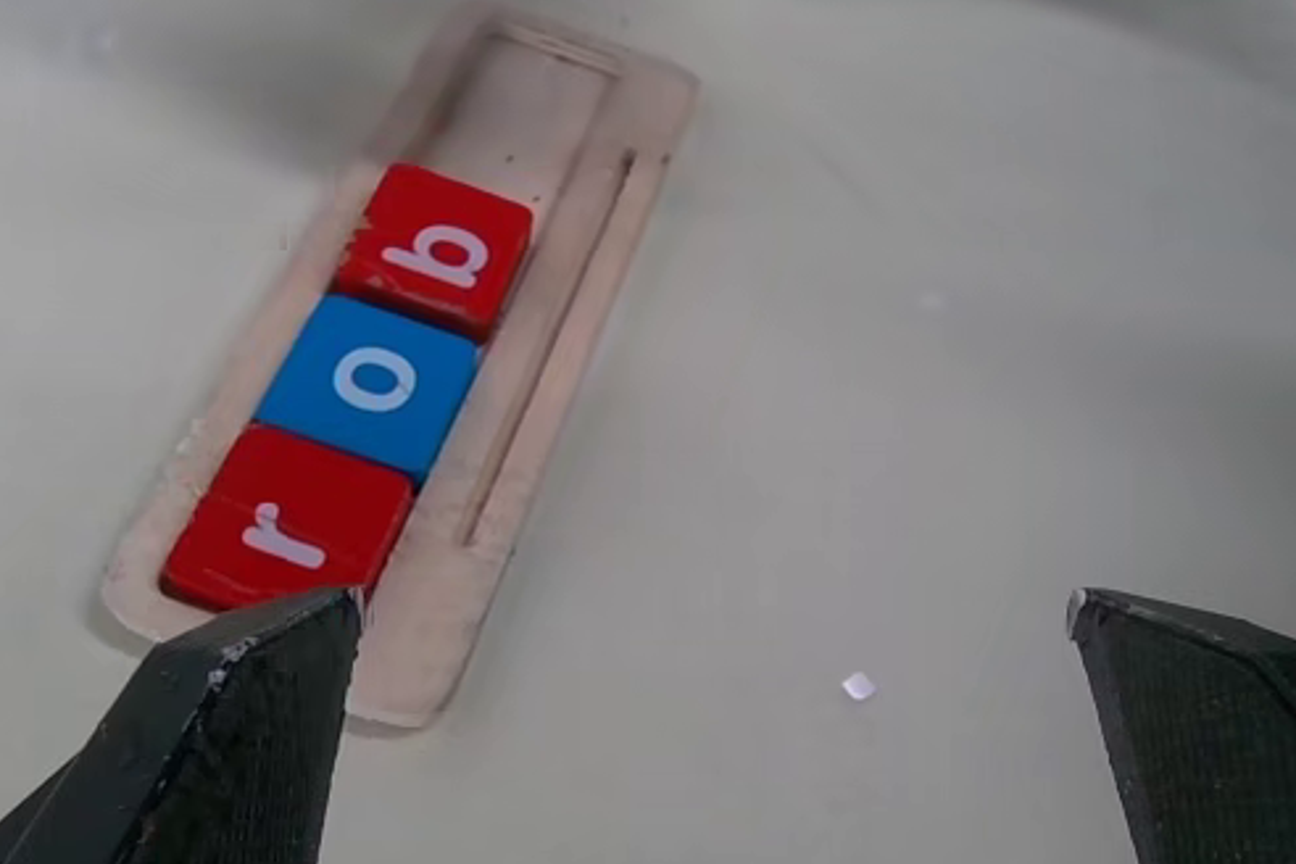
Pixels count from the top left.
[request] How must the red block at [441, 248] translate in the camera frame (left/right, up/down, forward/back) to arrive where the blue block at [370, 385] is?
(A) left: 1.0 cm, down: 2.9 cm and back: 1.5 cm
(B) left: 1.0 cm, up: 2.9 cm and back: 1.5 cm
[reply] A
[request] Is the width of the blue block at [370, 385] smaller than 2 cm?
(A) No
(B) Yes
[reply] A
[request] Starting from the long light-wood tray at [562, 122], which way in the image do you go to reach the blue block at [370, 385]: up or down?
(A) up
(B) down
[reply] B
[request] The gripper's maximum opening is 1.3 cm. Is the red block at [441, 248] too wide to go between the fingers?
(A) No
(B) Yes
[reply] B
